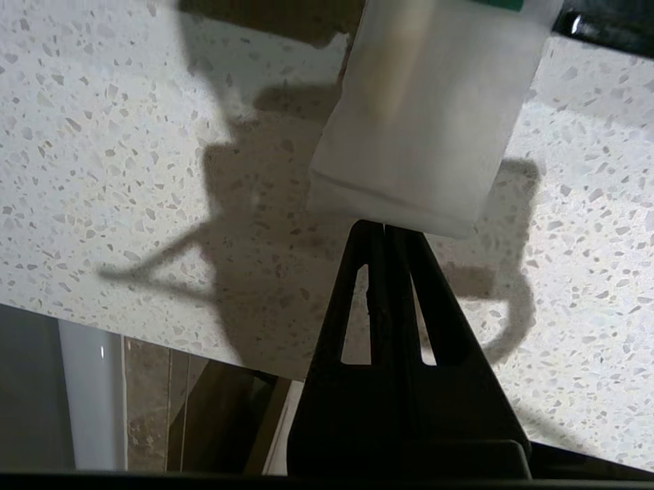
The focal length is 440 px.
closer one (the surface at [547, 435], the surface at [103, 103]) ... the surface at [103, 103]
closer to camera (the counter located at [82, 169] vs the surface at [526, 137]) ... the surface at [526, 137]
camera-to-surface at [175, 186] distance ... 169 mm
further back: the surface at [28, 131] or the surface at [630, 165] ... the surface at [28, 131]
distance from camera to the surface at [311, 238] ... 169 mm
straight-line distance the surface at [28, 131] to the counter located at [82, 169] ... 22 mm
